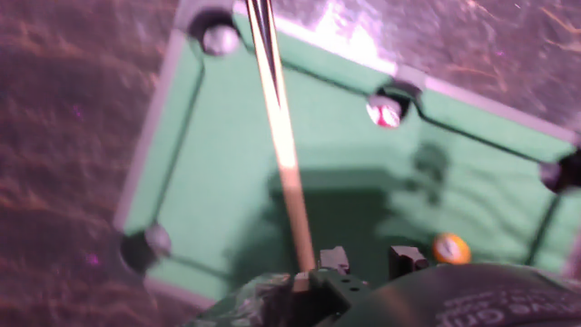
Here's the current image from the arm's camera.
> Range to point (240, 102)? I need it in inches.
13.0 in
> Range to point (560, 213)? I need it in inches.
12.5 in
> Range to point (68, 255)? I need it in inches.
16.1 in
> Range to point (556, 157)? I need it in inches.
12.3 in
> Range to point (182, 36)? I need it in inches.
12.1 in
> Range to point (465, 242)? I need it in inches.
13.1 in
